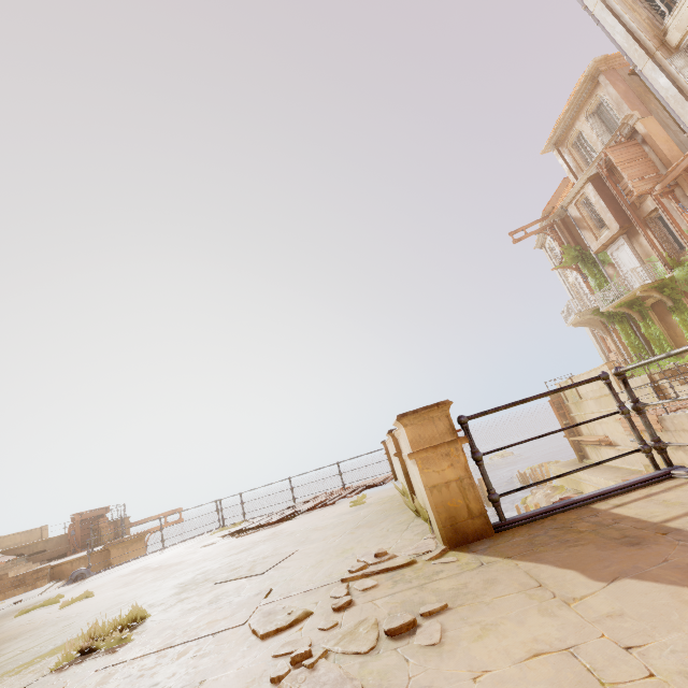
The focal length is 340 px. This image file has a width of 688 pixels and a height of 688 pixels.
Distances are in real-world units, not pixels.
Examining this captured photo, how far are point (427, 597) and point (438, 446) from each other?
47.0 inches

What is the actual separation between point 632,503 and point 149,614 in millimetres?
4836

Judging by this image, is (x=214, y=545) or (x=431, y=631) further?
(x=214, y=545)

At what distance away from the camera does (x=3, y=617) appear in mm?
7191

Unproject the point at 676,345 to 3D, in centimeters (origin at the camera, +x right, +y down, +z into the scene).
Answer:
(1954, 9, 2020)

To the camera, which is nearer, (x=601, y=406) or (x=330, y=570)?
(x=330, y=570)

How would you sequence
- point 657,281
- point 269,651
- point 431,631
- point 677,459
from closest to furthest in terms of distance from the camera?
1. point 431,631
2. point 269,651
3. point 677,459
4. point 657,281

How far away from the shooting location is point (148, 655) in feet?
8.72

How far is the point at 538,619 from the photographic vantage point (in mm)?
1613

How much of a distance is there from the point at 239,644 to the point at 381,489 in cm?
723

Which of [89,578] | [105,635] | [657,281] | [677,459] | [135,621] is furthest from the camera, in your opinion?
[657,281]

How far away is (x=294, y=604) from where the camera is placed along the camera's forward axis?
2770 millimetres

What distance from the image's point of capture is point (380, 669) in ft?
5.29

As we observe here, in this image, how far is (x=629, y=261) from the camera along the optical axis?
21.5 metres

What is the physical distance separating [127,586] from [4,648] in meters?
1.99

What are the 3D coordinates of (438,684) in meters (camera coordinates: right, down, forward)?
(0.38, 1.38, 1.40)

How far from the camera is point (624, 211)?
68.5 ft

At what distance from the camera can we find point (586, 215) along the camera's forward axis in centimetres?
2330

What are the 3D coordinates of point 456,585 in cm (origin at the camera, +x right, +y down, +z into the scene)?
(73, 156, 222)

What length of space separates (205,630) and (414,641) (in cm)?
197

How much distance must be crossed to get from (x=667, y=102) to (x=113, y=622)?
21.9m

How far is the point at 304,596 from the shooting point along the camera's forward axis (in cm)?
289

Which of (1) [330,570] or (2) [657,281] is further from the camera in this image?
(2) [657,281]
